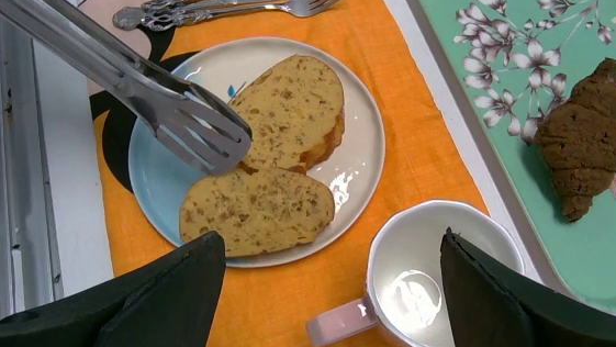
**Question:** Is the pink handle's center x pixel coordinate greater than the brown pastry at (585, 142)'s?
**Answer:** no

**Question:** Scanning this photo from top to bottom, which do you reach first, the pink handle or the brown pastry?
**Answer:** the brown pastry

**Question:** If you spun the picture half a turn, which of the pink handle or the brown pastry would sit higher in the frame?
**Answer:** the pink handle

**Question:** Because of the brown pastry, which side of the frame is the safe lane, left or right?
**Answer:** left

